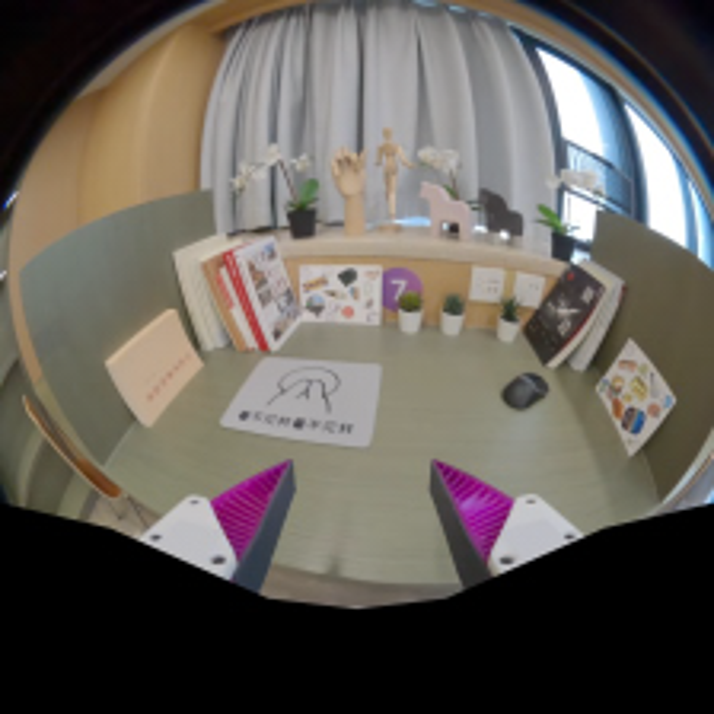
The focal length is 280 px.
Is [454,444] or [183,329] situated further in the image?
[183,329]

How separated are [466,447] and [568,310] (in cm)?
41.3

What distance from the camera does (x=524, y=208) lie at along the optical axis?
2.522ft

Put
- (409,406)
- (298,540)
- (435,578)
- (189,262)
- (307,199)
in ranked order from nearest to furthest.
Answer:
(435,578) < (298,540) < (409,406) < (189,262) < (307,199)

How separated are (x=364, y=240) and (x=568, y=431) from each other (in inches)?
23.19

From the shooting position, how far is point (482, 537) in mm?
77

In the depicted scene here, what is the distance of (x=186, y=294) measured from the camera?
542 millimetres

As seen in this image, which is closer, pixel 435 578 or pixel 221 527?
pixel 221 527

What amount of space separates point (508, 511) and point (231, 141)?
3.991ft

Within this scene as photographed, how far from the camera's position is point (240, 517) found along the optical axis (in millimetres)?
91

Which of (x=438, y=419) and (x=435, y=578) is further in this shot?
(x=438, y=419)

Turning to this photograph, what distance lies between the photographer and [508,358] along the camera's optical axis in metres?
0.555

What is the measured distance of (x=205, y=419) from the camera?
433 millimetres

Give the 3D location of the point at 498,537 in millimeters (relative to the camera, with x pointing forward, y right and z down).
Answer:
(72, 49, 63)

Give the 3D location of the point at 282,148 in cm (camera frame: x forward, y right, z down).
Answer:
(73.0, -25.9, -71.2)

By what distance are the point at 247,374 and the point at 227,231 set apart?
704 millimetres

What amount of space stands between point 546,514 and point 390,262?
2.042 feet

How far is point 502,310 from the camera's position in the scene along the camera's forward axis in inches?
24.86

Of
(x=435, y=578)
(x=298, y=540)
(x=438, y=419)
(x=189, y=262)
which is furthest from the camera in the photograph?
(x=189, y=262)

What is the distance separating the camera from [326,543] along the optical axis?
26.7cm

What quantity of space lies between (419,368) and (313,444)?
0.258 meters

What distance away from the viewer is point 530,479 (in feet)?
1.014

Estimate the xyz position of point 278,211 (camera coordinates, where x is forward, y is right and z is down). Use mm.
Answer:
(863, -277, -508)
